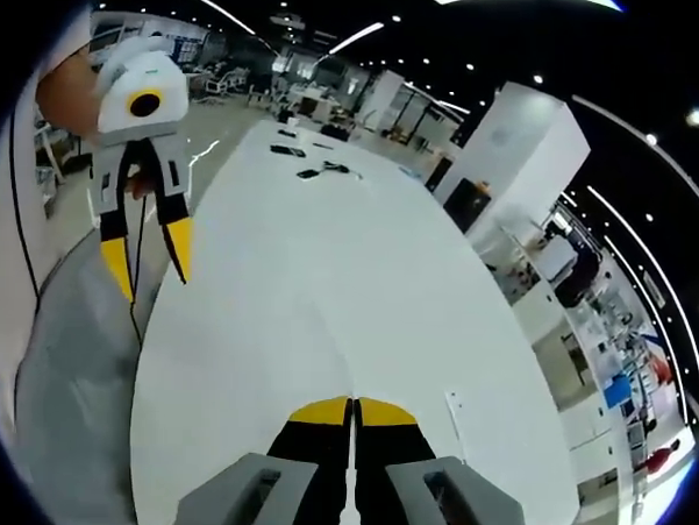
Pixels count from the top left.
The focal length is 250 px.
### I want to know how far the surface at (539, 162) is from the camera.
About 203.6 cm

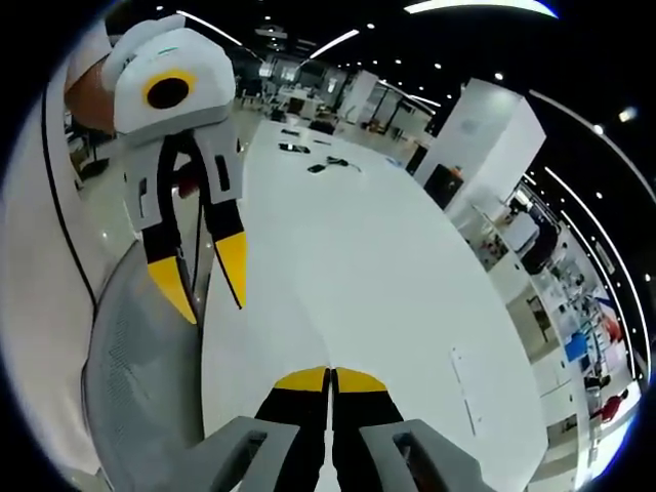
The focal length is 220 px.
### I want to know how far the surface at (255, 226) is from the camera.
About 53.2 cm

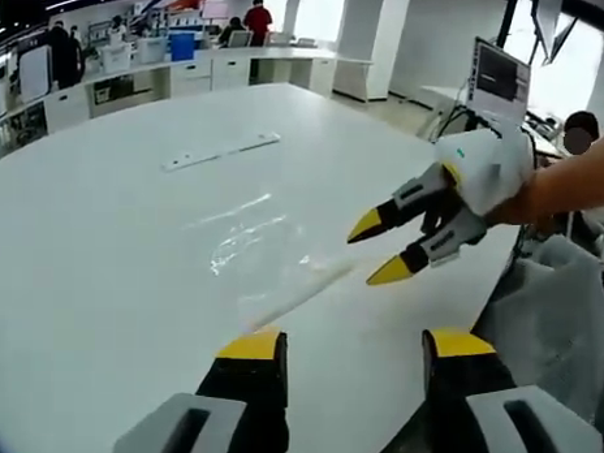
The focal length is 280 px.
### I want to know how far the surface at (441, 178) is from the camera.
About 24.8 cm

